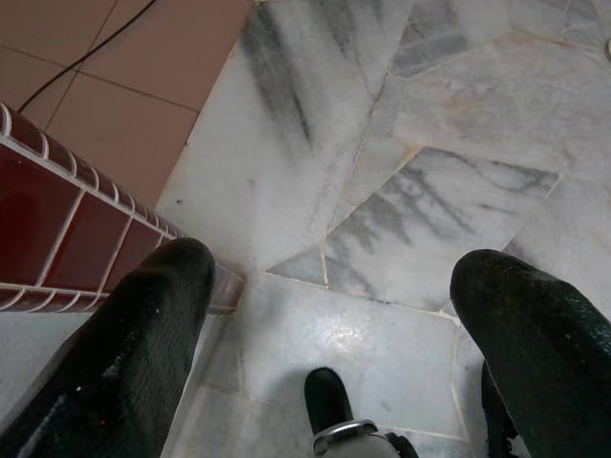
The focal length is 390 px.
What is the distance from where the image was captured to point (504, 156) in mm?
739

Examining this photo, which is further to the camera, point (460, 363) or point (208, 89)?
point (208, 89)

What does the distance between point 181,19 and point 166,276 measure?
89.7 centimetres

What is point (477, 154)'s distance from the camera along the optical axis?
2.424 feet

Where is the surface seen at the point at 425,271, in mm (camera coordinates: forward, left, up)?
(685, -205, -73)

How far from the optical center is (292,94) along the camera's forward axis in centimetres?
76.6

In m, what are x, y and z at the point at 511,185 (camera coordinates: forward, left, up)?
(0.725, -0.380, 0.084)

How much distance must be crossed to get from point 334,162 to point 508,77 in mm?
404

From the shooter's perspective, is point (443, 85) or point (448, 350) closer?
point (448, 350)

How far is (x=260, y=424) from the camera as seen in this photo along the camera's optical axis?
626 millimetres

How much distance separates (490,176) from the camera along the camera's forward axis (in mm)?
729

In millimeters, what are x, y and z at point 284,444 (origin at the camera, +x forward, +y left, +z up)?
(620, 40, -343)

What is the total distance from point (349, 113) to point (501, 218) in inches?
13.69

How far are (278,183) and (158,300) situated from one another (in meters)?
0.66

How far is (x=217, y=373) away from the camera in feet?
2.10

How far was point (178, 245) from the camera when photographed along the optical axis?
0.10 m

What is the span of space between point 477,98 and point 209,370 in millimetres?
716

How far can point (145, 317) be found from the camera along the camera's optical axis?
0.07 metres

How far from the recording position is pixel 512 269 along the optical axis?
0.09 meters

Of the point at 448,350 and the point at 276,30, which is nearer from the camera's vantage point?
the point at 448,350

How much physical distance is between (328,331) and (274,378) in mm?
118
